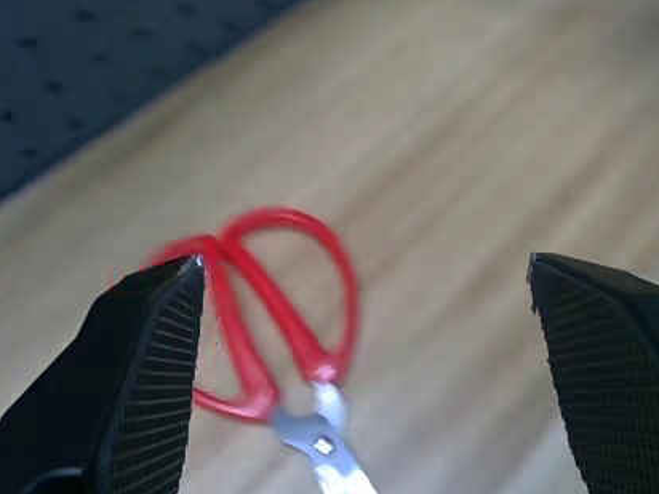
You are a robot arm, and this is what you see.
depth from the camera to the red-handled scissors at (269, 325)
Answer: In this image, the depth of the red-handled scissors at (269, 325) is roughly 24.5 centimeters.
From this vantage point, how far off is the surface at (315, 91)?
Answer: The camera depth at the surface at (315, 91) is 30.7 centimeters.
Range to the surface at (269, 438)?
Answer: The depth of the surface at (269, 438) is 22.3 centimeters.
